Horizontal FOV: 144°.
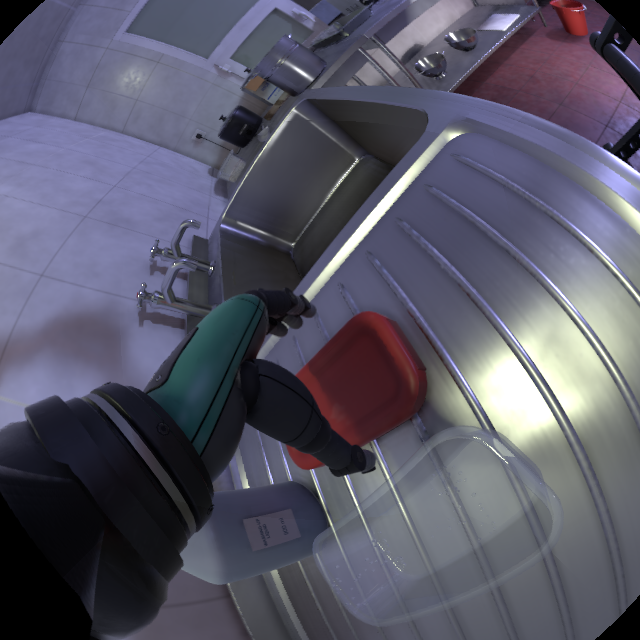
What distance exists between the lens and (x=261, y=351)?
1.156 feet

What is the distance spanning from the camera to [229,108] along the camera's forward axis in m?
1.26

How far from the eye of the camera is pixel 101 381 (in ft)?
1.05

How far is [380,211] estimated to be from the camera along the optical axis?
0.784ft

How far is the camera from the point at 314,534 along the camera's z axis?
182mm

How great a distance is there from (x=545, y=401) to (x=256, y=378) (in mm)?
164

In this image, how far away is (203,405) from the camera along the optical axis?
0.07m

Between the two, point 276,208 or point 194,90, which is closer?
point 276,208

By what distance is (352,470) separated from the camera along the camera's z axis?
0.406 feet

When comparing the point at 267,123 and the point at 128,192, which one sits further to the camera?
the point at 267,123

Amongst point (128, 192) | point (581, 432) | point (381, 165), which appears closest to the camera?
point (581, 432)

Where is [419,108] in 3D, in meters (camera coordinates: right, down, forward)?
(0.120, -0.255, 0.215)

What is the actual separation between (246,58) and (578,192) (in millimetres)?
2026

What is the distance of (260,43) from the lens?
94.2cm

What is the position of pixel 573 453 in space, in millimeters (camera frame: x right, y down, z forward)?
(150, 79, 81)

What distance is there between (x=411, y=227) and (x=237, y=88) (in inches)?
74.56

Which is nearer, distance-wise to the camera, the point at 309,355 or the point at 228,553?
the point at 228,553

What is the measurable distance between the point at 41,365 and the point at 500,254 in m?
0.63

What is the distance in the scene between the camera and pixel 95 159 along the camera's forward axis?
68.8cm

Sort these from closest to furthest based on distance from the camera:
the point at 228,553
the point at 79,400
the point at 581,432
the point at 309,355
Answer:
1. the point at 79,400
2. the point at 581,432
3. the point at 228,553
4. the point at 309,355

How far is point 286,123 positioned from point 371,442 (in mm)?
791

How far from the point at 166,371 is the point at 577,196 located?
26.1cm

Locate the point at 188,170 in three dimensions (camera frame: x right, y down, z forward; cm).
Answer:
(-80.9, -92.0, 123.1)
